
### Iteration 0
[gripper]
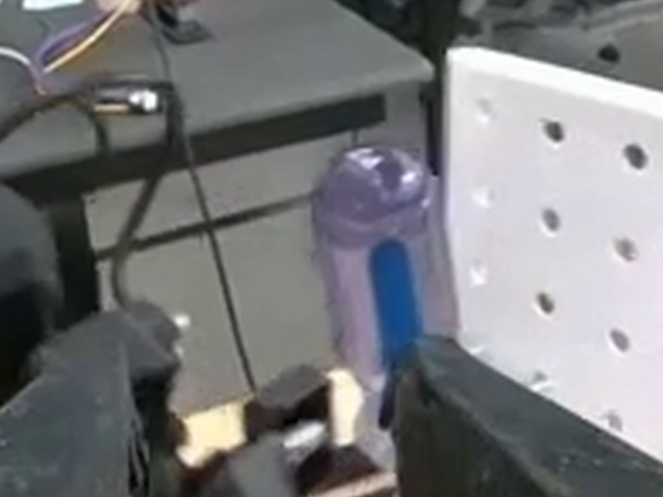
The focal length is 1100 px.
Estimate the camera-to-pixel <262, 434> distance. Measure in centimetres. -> 42.6 cm
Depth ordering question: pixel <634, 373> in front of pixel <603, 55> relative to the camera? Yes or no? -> yes
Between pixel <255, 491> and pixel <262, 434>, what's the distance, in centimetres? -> 3.1 cm
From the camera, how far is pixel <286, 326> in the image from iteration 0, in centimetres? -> 239.3 cm
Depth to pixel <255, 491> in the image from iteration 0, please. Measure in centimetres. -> 40.0 cm

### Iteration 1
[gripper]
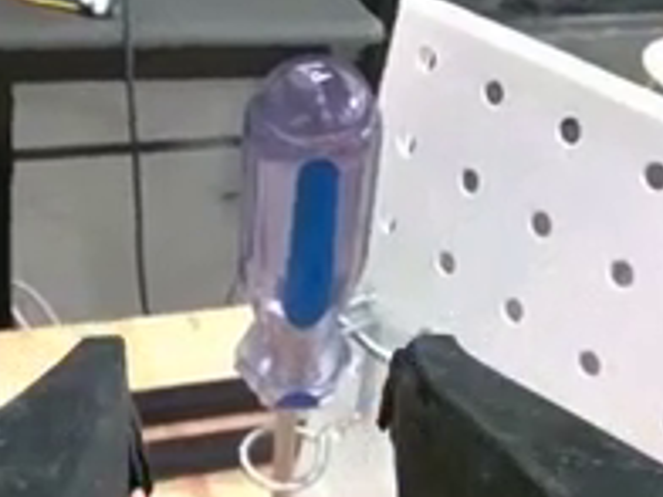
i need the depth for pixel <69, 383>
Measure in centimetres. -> 9.1 cm
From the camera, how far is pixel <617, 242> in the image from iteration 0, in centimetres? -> 28.3 cm
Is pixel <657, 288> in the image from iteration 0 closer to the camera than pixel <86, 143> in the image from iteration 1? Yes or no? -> yes
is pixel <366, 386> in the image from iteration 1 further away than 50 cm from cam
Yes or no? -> no
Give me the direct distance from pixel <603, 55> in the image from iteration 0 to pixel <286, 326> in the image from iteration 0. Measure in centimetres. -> 165.0 cm
